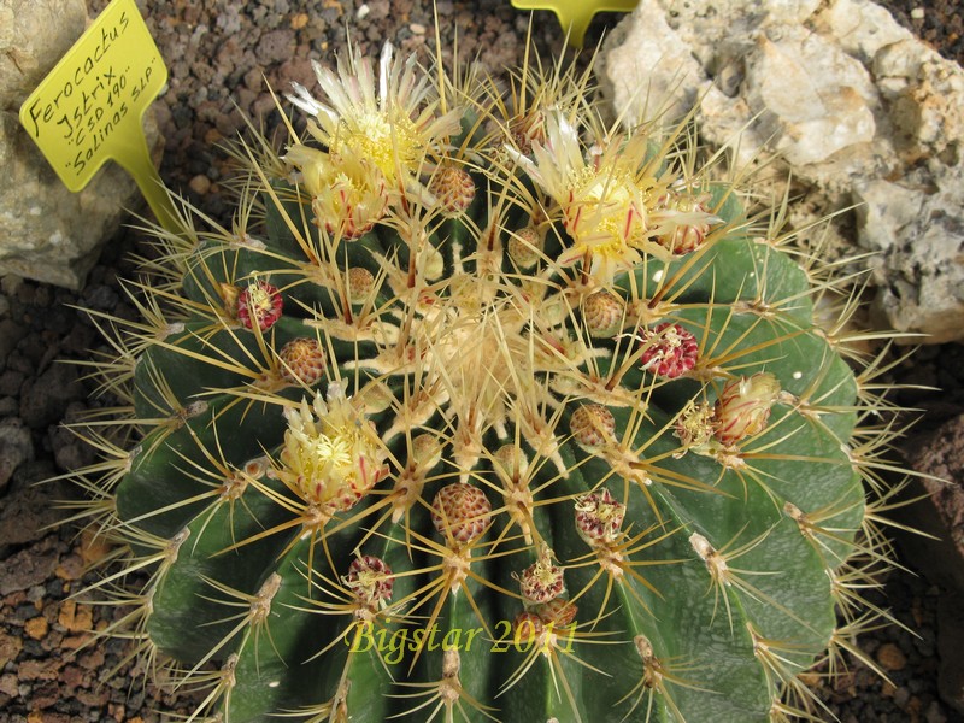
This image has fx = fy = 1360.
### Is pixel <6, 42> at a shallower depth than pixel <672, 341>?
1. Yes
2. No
2

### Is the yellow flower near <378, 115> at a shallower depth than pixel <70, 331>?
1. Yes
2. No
1

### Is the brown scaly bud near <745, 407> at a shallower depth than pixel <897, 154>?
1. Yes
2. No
1

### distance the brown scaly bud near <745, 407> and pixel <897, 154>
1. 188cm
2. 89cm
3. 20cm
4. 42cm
3

